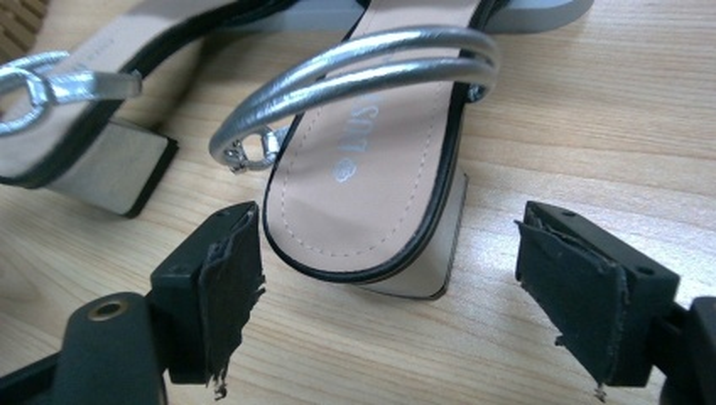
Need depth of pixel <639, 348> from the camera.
~6.4 cm
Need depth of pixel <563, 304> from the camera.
~7.9 cm
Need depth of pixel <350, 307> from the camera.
~14.2 cm
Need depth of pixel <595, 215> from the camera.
~12.8 cm
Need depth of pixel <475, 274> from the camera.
~13.2 cm
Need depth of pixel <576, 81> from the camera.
~14.8 cm
